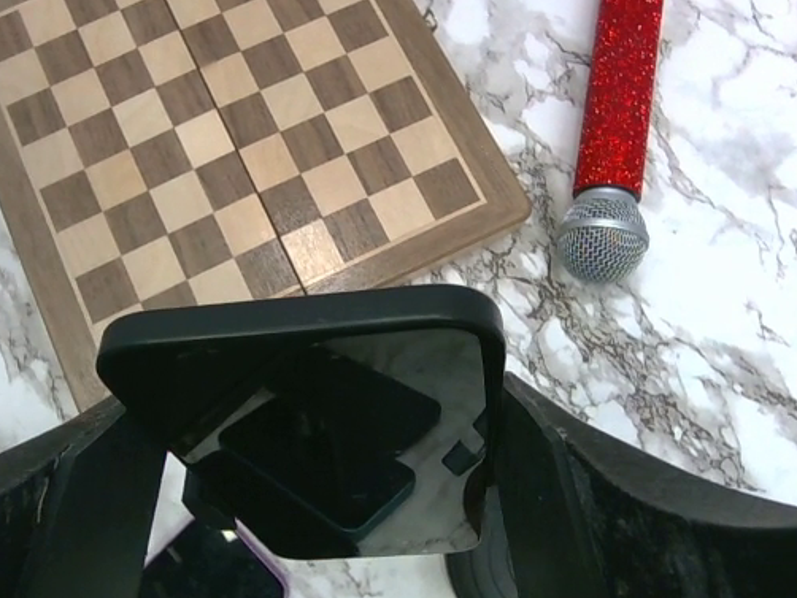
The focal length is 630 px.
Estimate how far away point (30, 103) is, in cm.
38.6
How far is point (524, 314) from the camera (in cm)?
38.4
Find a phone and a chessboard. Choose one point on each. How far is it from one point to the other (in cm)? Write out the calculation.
Phone: at (211, 595), depth ≈ 34.4 cm
Chessboard: at (218, 108), depth ≈ 38.4 cm
Gap across the image ≈ 28.3 cm
Depth gap = 38.4 - 34.4 = 4.0 cm
Total distance = √(gap across the image² + depth gap²) = √(28.3² + 4.0²) = 28.6 cm
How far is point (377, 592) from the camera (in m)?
0.35
